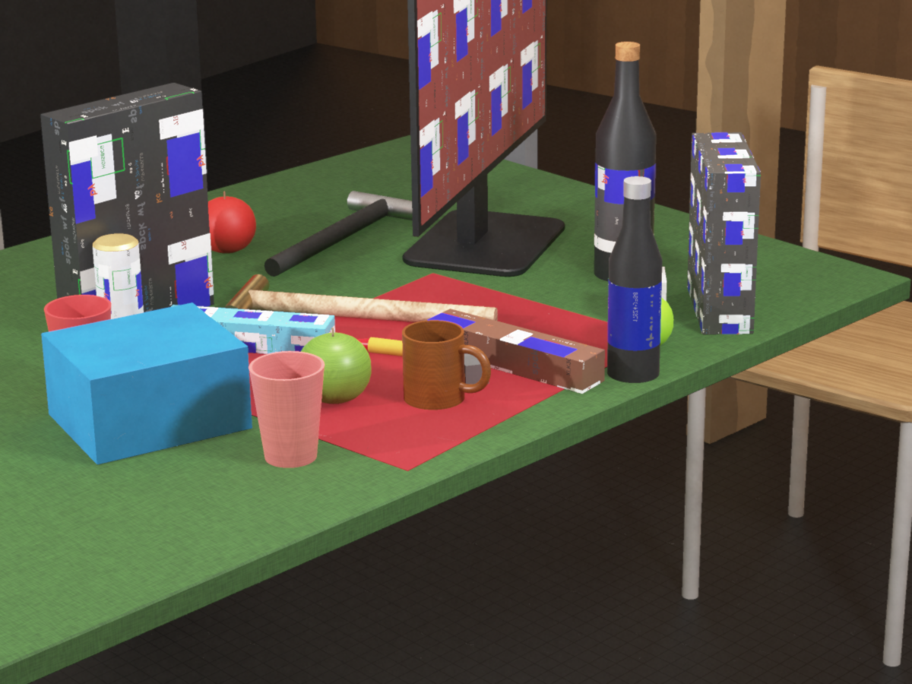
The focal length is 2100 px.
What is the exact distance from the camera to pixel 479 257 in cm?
274.8

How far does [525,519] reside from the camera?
3.90 meters

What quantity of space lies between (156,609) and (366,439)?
0.39m

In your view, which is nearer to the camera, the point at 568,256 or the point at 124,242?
the point at 124,242

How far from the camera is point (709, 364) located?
7.986 feet

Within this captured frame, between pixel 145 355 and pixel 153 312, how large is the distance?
0.12 m

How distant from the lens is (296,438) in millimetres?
2174

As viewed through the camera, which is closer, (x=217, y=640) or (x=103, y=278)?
(x=103, y=278)

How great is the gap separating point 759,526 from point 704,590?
27.2cm

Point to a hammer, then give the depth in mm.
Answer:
(341, 229), 2826 mm

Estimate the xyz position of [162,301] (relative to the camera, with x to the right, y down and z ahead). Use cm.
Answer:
(-35.9, -5.0, 256.8)

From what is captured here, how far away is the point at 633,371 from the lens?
237.8 centimetres

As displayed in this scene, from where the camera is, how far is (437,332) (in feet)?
7.72

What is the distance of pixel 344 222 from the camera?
2840 mm

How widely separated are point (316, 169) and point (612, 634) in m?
0.96

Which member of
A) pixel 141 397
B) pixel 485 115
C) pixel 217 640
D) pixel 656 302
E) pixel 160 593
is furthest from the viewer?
pixel 217 640

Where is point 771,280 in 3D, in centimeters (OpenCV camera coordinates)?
(40.2, -7.8, 268.3)

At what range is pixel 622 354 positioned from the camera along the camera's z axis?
2.38 metres

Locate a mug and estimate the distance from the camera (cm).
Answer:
(438, 365), 229.9 cm
